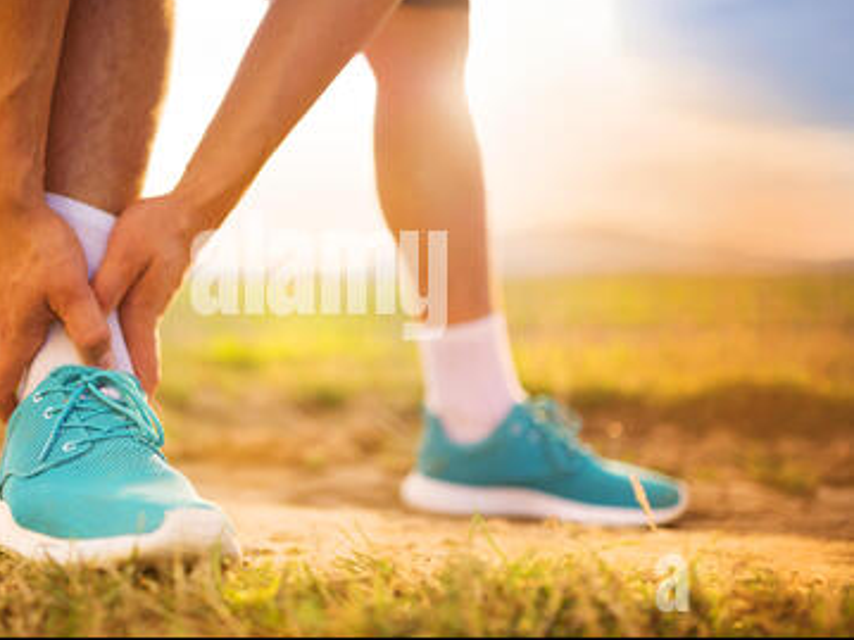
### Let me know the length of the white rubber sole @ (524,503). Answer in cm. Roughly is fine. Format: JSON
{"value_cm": 28}

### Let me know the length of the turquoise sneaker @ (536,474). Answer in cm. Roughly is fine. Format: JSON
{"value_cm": 27}

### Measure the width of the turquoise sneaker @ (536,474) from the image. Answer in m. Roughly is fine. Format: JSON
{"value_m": 0.12}

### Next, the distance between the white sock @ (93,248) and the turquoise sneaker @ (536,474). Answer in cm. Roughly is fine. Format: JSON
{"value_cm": 51}

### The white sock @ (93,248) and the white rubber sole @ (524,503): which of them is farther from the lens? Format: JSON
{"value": "white rubber sole"}

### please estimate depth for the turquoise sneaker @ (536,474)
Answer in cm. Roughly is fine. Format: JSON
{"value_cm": 115}

